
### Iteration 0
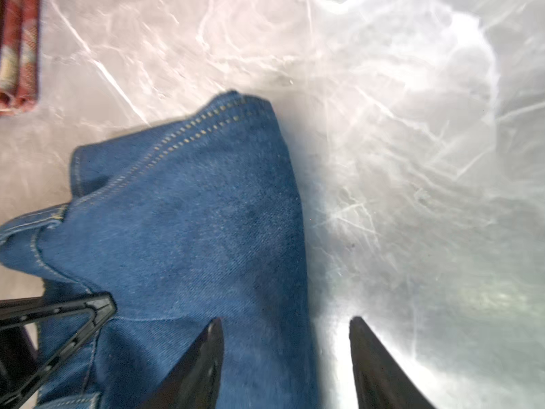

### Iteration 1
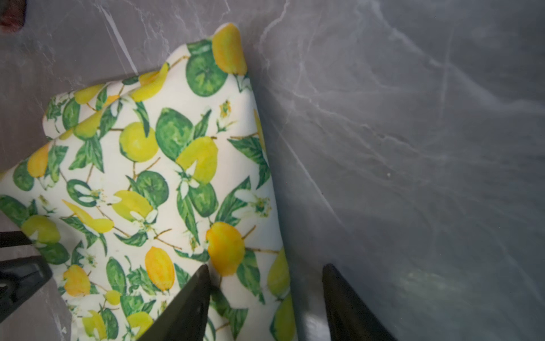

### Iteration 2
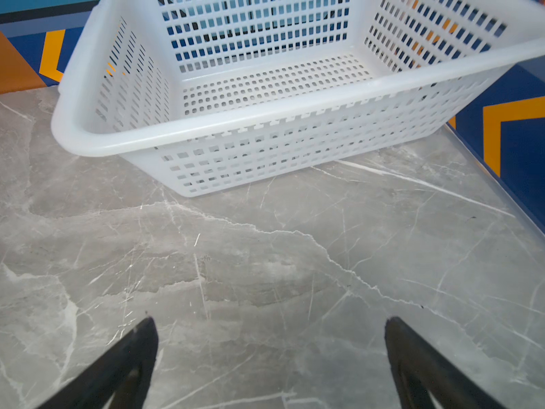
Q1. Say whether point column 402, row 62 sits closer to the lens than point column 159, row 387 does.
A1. No

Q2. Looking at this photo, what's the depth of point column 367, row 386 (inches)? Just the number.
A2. 6

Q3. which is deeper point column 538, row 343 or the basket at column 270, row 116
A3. point column 538, row 343

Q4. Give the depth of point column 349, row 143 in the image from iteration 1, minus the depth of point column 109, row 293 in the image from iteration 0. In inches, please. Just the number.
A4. -3

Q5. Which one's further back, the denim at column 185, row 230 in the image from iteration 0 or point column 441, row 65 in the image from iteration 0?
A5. denim at column 185, row 230 in the image from iteration 0

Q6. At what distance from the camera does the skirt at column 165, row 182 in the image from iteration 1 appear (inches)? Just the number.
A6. 4

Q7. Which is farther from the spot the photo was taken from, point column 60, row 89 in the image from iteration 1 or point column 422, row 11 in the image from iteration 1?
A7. point column 60, row 89 in the image from iteration 1

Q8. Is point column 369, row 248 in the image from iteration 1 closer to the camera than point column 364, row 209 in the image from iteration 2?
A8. Yes

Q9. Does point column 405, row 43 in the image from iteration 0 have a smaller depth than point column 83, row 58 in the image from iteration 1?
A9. Yes

